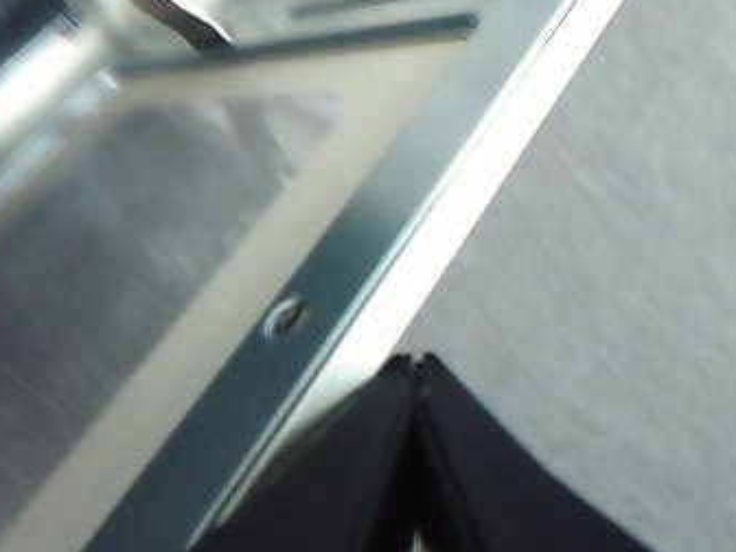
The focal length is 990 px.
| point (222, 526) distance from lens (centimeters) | 9 |
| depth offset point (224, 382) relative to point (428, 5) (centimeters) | -6 |
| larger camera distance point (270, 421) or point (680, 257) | point (680, 257) |
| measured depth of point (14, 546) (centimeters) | 16 |
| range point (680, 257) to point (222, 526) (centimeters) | 27 |
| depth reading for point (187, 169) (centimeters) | 31 |
